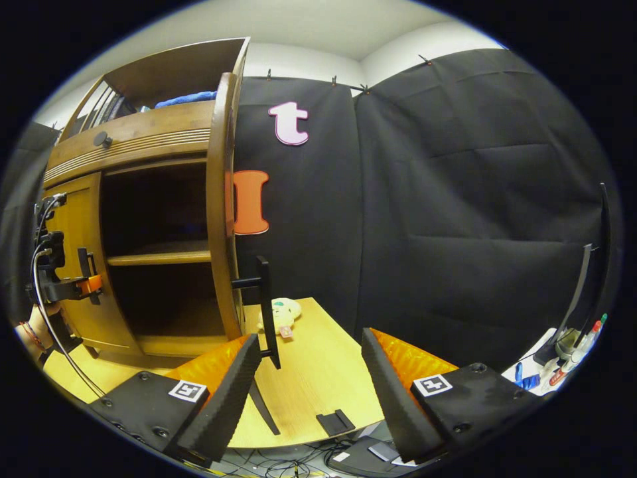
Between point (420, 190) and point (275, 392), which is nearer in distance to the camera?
point (275, 392)

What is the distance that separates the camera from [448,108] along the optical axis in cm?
60.6

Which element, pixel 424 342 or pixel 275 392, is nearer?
pixel 275 392

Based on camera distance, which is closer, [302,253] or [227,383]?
[227,383]

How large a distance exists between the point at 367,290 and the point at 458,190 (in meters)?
0.720

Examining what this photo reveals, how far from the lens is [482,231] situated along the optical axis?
0.591 meters

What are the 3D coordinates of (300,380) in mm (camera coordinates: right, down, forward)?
(-42, 427, 449)

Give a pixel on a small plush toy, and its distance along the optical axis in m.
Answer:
(281,316), 0.746 m

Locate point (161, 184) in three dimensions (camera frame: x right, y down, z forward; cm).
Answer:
(-53.5, -21.8, 56.3)

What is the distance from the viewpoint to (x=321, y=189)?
41.05 inches

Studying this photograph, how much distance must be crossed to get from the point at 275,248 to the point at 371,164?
2.295ft

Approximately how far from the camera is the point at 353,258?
111.4 cm

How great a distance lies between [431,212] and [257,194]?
78.0cm

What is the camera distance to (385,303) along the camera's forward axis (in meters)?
0.980

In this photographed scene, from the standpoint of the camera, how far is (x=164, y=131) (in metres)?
0.295

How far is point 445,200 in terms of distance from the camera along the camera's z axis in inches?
28.25

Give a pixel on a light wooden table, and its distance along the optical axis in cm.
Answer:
[310,385], 42.5 cm

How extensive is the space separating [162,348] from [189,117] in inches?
25.26

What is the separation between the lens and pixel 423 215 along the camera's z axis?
810 mm

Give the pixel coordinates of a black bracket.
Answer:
(334, 421)
